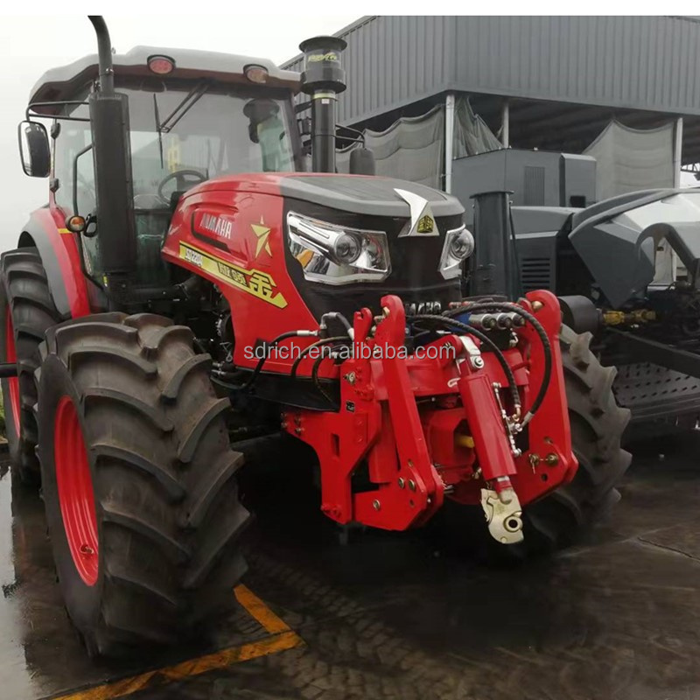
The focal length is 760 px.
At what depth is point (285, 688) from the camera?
2.50 meters

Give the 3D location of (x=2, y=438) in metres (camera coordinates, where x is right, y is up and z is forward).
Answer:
(-2.58, -0.66, 5.62)

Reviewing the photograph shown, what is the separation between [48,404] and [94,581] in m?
0.70

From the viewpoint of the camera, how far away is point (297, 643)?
9.14 feet

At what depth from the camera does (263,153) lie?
4059mm

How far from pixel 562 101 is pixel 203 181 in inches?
480

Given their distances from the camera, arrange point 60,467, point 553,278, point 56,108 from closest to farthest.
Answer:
point 60,467 → point 56,108 → point 553,278

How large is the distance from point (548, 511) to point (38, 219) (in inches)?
125

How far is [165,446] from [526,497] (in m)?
1.31

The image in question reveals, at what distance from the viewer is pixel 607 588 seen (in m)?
3.26

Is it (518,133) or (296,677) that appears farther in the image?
(518,133)

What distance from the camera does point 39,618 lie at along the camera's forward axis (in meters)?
3.04

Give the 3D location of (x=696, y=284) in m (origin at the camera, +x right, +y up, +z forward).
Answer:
(2.16, 0.41, 4.74)

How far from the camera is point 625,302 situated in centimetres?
519

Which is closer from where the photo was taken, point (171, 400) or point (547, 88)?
point (171, 400)

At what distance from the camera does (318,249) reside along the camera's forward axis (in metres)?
2.83

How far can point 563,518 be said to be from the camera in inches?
128

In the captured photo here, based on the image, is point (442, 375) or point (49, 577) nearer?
point (442, 375)

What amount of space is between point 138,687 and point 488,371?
5.27ft

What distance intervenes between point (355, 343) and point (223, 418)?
524mm

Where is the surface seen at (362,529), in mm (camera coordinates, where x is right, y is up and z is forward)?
(66, -937, 3949)

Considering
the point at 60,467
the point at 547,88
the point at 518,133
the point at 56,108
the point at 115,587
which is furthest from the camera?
the point at 518,133

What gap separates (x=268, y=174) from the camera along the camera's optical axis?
3.24m
